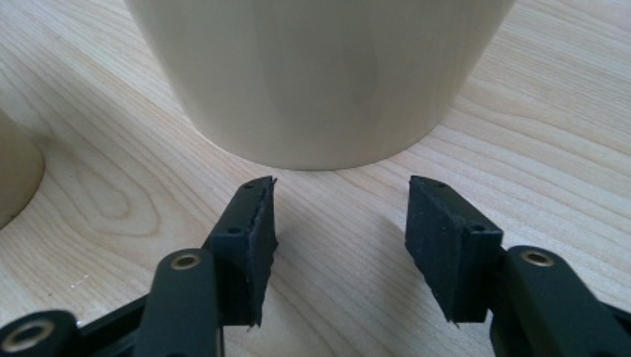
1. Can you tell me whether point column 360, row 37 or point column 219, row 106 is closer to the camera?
point column 360, row 37
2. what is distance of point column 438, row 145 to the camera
roughly 13.1 centimetres
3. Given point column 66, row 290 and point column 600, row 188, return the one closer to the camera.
point column 66, row 290
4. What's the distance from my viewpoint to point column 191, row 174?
roughly 12.3 centimetres
